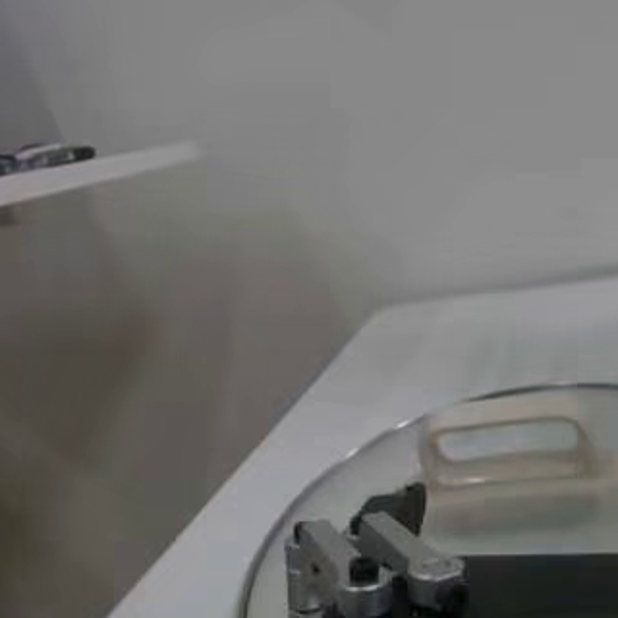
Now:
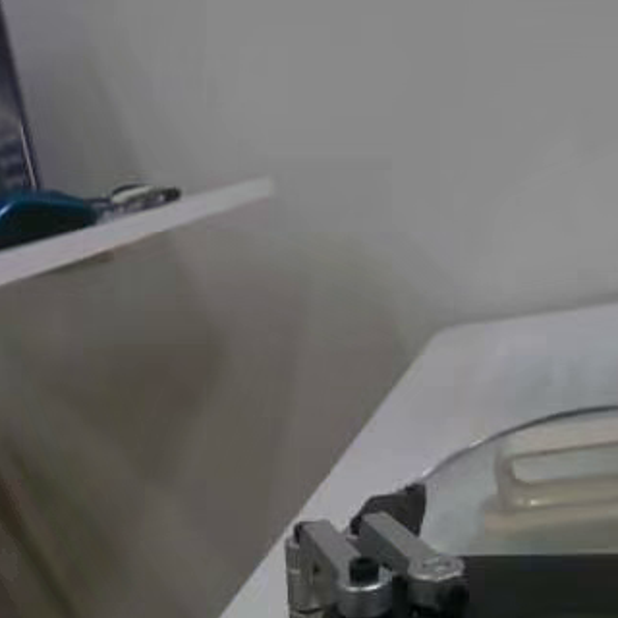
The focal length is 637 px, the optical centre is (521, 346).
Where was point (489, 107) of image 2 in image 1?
[434, 76]
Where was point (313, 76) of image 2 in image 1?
[248, 36]
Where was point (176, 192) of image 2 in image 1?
[90, 151]
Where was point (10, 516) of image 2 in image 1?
out of view
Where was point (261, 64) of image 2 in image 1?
[191, 20]
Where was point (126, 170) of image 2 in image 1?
[41, 130]
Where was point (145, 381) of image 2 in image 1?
[65, 358]
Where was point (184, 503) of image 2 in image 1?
[109, 487]
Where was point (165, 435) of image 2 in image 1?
[87, 416]
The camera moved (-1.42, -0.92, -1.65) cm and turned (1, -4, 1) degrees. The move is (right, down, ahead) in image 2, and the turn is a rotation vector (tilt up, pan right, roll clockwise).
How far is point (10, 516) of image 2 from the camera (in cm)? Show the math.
In image 1: out of view, so can't triangulate
Depth ≈ 101.6 cm
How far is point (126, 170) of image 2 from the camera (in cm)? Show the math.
In image 1: (41, 130)
Lens distortion: too large to triangulate
Depth ≈ 74.2 cm
